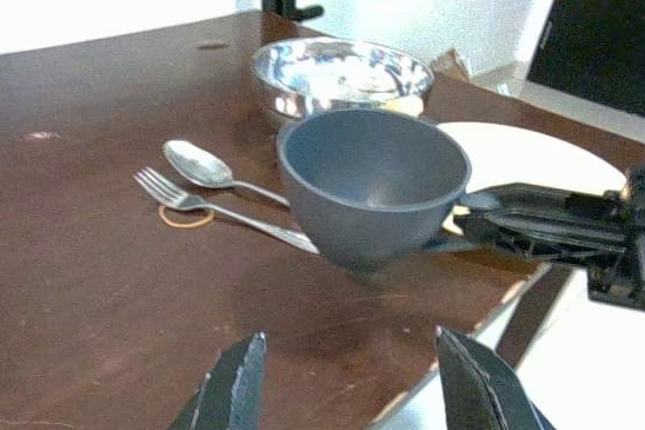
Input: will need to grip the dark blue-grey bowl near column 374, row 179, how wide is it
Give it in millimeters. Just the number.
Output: 104
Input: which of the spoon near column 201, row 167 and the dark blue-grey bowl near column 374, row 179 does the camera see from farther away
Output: spoon
